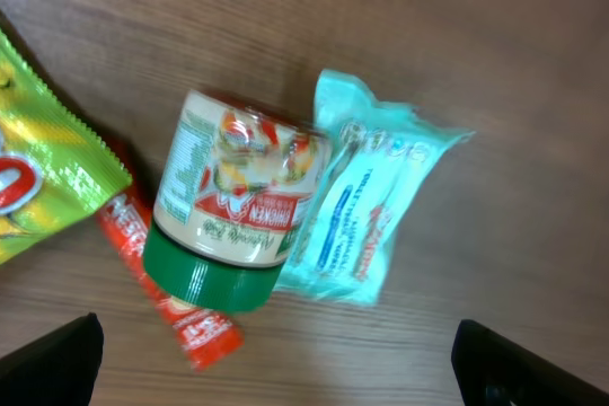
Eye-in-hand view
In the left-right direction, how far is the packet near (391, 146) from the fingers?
5.7 cm right
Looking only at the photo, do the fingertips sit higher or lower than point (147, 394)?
higher
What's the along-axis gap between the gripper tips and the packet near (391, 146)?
10.8 cm
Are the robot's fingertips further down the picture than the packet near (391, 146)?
yes
